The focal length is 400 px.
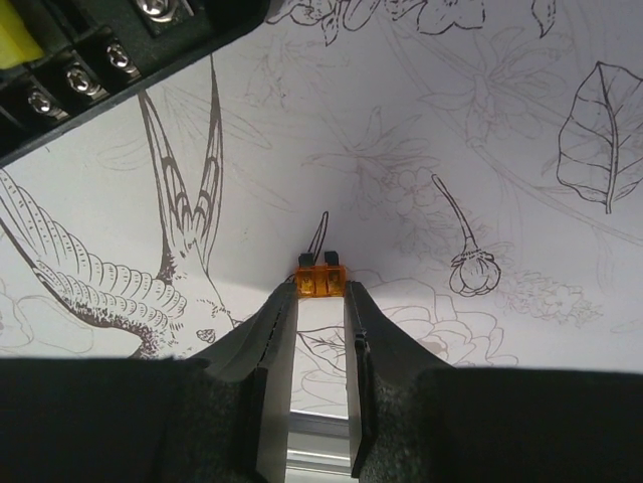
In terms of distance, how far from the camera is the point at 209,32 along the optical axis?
0.08 meters

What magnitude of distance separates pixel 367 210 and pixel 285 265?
37 mm

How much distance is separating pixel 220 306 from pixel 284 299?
49 millimetres

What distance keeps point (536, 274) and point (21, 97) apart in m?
0.17

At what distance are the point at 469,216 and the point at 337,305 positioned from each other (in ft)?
0.20

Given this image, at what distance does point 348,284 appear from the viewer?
0.454 ft

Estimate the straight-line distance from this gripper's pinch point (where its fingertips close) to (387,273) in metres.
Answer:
0.03

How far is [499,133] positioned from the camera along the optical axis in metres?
0.12

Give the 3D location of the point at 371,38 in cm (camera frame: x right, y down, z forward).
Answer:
(1.2, -5.5, 10.5)

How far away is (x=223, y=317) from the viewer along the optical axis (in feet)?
0.53

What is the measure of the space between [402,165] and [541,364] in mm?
118

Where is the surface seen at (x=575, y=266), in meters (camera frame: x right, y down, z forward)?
(0.093, 0.008, 0.145)

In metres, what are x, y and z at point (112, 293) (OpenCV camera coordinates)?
(-0.083, 0.019, 0.154)

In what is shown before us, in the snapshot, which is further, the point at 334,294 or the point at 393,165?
the point at 334,294

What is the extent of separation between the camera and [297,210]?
0.13 meters

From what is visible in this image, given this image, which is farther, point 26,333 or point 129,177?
point 26,333

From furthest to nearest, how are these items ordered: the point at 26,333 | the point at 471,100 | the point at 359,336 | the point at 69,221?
the point at 26,333, the point at 69,221, the point at 471,100, the point at 359,336

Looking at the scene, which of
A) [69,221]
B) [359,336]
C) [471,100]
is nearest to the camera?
[359,336]

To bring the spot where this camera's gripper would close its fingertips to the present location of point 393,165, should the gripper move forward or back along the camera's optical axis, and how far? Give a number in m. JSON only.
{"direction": "back", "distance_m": 0.024}

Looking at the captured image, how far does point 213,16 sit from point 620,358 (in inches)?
8.03

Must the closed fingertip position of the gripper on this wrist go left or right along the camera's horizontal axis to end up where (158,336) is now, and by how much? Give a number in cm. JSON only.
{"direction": "left", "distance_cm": 6.5}

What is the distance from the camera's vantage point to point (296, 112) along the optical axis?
0.12 meters

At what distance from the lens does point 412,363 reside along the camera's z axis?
0.07 meters

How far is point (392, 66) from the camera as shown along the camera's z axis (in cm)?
10.9

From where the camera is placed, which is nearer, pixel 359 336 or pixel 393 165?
pixel 359 336

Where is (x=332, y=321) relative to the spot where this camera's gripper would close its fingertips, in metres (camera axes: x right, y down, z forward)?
(0.009, 0.014, 0.012)

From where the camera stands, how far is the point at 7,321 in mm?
163
